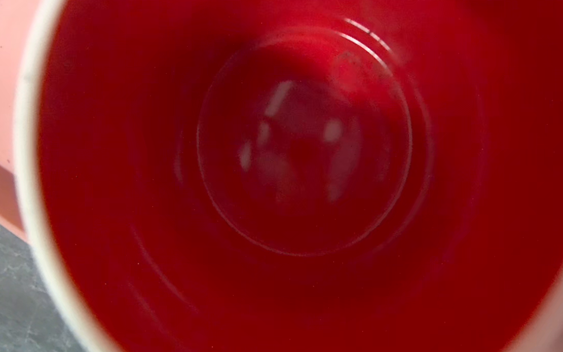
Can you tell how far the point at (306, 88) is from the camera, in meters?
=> 0.120 m
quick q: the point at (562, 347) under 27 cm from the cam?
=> Yes
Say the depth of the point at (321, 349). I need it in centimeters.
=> 6.9 cm
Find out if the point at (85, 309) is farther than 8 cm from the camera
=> No
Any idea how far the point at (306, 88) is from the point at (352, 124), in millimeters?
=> 20 mm
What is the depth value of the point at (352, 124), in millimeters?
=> 119 mm
